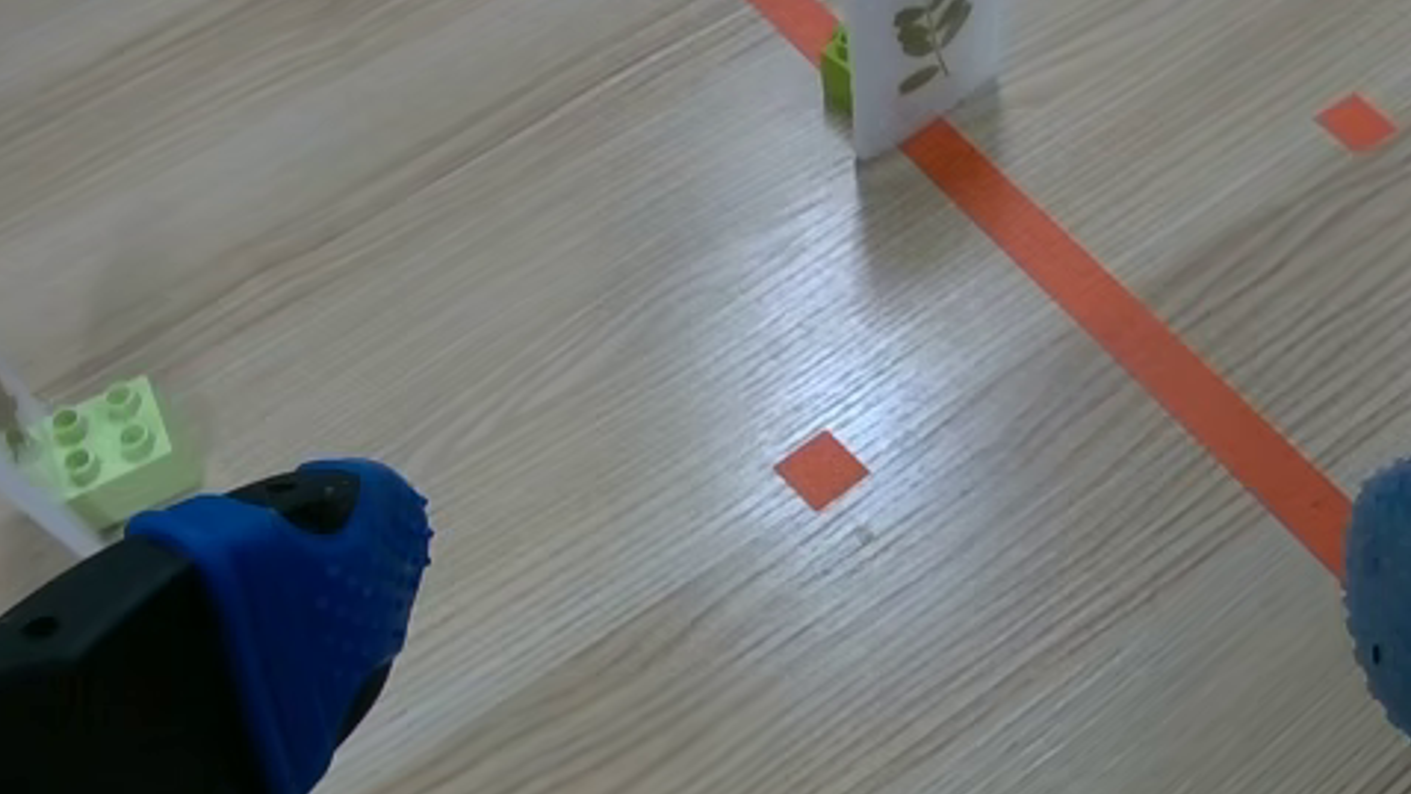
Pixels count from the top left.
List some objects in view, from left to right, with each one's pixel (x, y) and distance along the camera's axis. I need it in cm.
light green toy block: [113, 456]; 33.7 cm
light green toy block: [836, 75]; 38.7 cm

